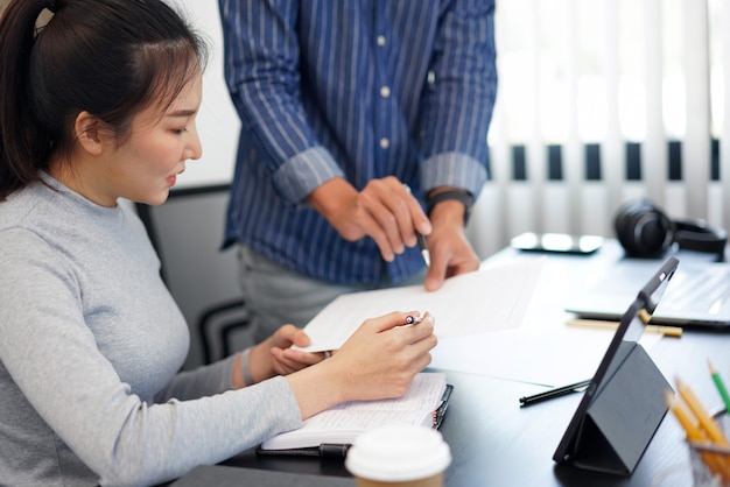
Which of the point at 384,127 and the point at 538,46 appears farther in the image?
the point at 538,46

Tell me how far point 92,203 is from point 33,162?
0.09 m

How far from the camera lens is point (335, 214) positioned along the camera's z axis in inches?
54.7

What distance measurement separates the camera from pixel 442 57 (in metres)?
1.62

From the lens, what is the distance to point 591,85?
8.00 ft

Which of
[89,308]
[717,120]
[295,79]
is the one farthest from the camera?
[717,120]

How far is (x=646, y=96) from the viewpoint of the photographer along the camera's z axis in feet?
7.63

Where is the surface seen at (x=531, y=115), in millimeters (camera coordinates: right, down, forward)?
(511, -393, 2516)

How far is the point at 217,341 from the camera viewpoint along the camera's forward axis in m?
2.73

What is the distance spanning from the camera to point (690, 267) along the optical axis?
1546 mm

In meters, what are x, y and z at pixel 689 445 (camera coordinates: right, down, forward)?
(0.24, 0.15, 0.60)

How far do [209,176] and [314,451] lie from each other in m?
1.69

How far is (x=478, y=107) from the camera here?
1588 mm

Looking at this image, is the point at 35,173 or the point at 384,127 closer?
the point at 35,173

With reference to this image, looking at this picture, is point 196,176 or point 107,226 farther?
point 196,176

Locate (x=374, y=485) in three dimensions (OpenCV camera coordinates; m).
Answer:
(0.01, 0.16, 0.55)

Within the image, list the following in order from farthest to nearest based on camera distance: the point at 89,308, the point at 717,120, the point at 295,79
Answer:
1. the point at 717,120
2. the point at 295,79
3. the point at 89,308

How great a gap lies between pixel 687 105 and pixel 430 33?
1.03m

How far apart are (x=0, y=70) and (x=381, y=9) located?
0.74 meters

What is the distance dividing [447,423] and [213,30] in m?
1.71

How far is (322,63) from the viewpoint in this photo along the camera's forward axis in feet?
4.99

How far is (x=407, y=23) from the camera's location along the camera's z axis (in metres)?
1.58

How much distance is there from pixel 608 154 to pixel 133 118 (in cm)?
168
